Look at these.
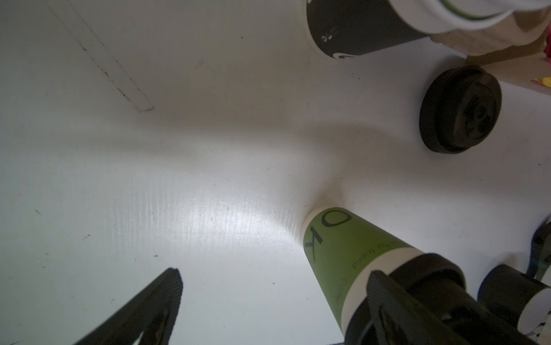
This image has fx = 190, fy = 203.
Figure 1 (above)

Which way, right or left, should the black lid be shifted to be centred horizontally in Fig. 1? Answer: Left.
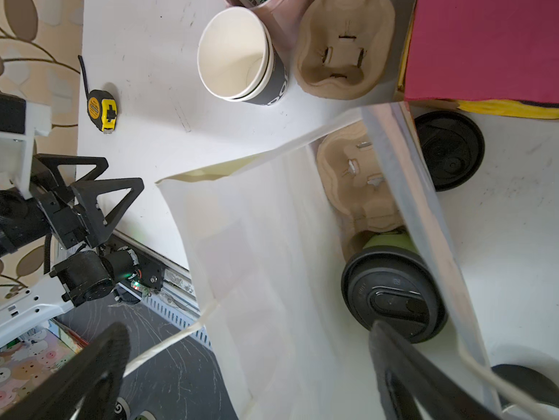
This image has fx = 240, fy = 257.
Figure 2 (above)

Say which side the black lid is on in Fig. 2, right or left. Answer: Right.
